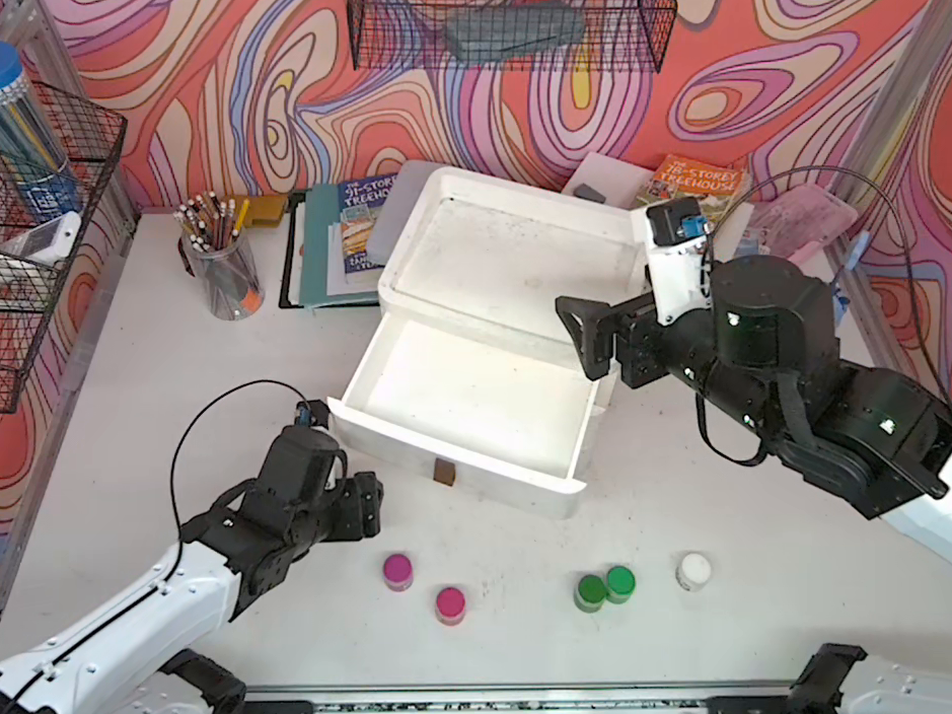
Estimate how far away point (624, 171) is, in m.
1.162
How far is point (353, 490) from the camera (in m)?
0.773
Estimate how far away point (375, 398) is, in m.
0.824
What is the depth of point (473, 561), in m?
0.870
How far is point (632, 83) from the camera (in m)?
1.101
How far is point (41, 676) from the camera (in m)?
0.450
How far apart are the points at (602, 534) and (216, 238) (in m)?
0.633
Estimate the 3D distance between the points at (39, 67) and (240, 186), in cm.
33.3
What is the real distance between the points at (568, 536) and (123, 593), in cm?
52.1
